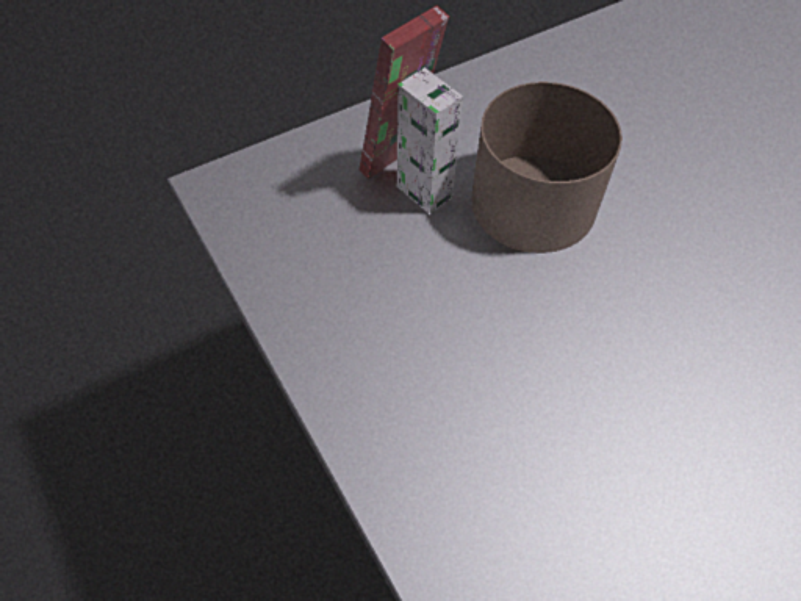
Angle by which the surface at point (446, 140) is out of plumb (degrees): 0
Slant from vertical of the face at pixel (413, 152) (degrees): 0
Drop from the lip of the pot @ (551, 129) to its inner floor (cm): 13.0
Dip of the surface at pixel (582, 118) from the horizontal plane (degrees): 90
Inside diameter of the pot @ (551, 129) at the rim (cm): 16.2
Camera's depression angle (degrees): 57
